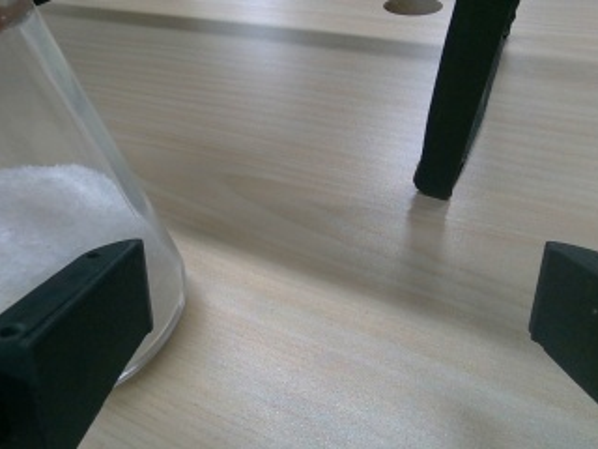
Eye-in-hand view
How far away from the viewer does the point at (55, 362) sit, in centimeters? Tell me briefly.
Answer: Close to 6.2 cm.
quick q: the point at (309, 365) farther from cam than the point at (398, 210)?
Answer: no
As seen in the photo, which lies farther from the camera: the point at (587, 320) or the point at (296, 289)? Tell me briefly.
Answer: That would be the point at (296, 289).
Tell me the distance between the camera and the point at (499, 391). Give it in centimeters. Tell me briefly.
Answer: Approximately 11.6 cm.
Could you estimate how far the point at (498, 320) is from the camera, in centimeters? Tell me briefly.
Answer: Maybe 13.1 cm.
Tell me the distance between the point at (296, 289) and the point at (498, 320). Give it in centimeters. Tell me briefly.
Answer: I'd say 6.8 cm.
